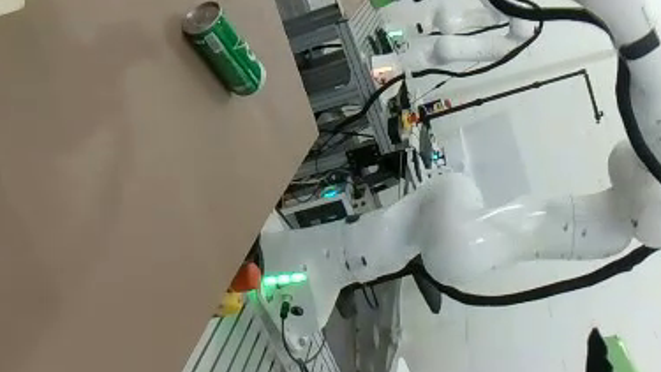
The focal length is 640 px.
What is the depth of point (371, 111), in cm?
262.7
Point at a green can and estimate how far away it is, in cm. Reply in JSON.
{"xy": [224, 50], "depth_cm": 74.1}
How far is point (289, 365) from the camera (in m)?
1.081
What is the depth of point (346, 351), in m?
3.779
